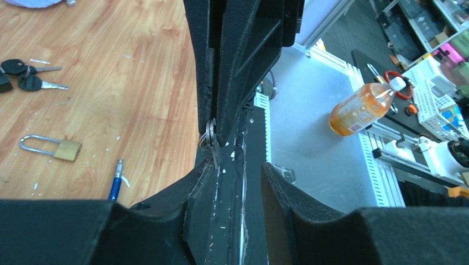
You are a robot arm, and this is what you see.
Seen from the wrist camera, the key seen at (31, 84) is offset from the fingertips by 33 centimetres left.
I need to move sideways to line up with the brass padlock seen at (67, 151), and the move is 25 centimetres left.
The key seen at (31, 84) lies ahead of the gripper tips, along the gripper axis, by 21 centimetres.
